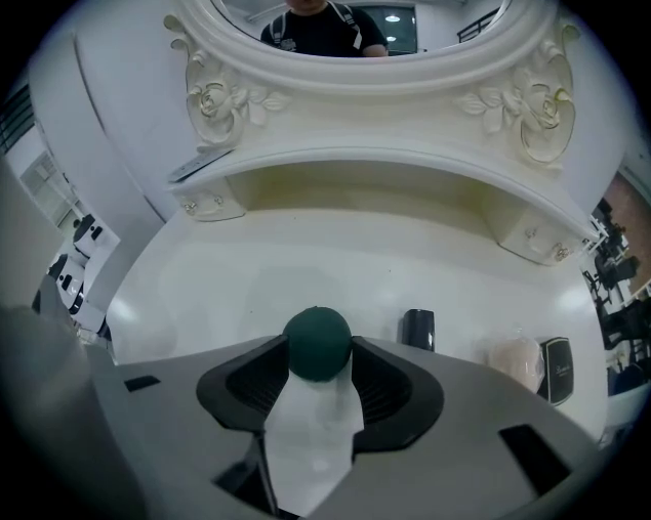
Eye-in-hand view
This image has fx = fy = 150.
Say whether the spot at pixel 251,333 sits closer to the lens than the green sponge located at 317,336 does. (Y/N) N
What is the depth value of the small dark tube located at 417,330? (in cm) 9.4 centimetres, roughly.
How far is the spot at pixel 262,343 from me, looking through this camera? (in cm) The spot at pixel 262,343 sits about 8.2 centimetres away.
